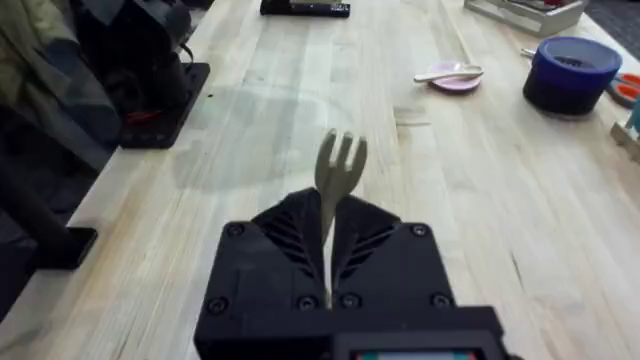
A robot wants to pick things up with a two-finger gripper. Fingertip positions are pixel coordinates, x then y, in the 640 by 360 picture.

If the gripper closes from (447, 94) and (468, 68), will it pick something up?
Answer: Yes

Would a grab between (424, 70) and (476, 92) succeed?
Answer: Yes

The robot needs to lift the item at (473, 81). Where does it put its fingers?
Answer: [[424, 70], [480, 89]]

